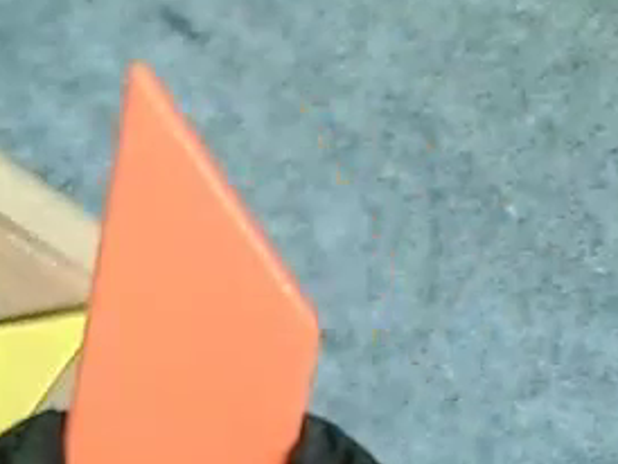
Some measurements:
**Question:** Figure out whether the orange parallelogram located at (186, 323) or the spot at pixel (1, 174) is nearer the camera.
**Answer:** Going with the orange parallelogram located at (186, 323).

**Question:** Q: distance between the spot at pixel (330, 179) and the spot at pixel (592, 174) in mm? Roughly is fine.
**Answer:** ~56 mm

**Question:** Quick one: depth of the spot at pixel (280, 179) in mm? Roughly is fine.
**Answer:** Around 217 mm.

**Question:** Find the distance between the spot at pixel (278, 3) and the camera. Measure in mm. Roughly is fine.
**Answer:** About 209 mm from the camera.

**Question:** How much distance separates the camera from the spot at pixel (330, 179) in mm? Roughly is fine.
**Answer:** Estimated at 218 mm.

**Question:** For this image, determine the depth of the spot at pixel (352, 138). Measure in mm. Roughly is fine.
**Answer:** It's roughly 217 mm from the lens.

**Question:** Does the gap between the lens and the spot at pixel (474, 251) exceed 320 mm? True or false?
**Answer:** false

